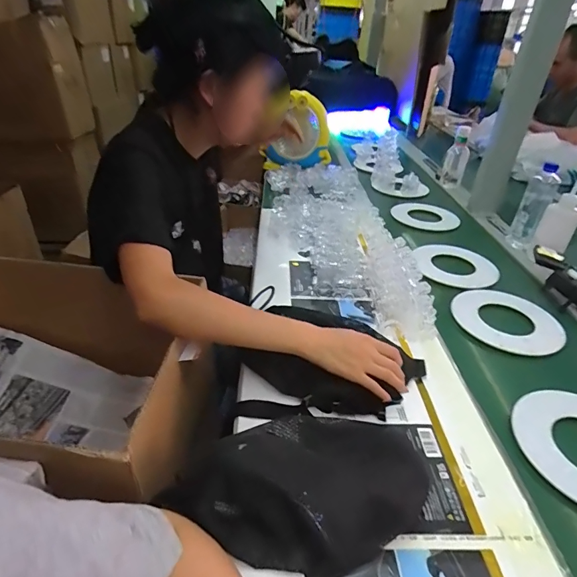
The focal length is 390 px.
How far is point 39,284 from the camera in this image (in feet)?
2.336

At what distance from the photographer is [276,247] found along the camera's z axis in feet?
3.200

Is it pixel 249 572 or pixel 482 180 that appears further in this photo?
pixel 482 180

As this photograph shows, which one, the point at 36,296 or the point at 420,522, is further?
the point at 36,296

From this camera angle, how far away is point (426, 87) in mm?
1801

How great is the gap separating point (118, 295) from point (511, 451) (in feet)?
2.143

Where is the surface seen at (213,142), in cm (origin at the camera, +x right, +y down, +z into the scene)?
(-14.1, -27.4, 74.3)

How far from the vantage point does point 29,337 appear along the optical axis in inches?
30.84

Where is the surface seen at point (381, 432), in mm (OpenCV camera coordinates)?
(108, 167, 457)

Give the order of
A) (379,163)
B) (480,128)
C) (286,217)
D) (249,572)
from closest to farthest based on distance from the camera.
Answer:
1. (249,572)
2. (286,217)
3. (379,163)
4. (480,128)

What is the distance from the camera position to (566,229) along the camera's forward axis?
3.015 ft

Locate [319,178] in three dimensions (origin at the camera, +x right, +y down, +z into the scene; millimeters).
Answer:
(98, -347, 1248)

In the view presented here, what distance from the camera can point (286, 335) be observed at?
0.530 m

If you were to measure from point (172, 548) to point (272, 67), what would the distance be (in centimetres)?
65.6

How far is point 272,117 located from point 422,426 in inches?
23.12

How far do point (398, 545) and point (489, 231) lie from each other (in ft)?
3.250

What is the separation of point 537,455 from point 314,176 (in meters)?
0.967

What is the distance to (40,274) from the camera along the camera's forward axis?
69.9 centimetres

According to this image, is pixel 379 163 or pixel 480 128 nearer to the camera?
pixel 379 163

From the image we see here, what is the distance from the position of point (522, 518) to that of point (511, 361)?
0.312 meters

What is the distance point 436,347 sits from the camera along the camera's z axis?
0.677 m

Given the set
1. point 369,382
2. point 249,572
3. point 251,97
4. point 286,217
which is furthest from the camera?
point 286,217

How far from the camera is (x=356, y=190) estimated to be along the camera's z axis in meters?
1.098
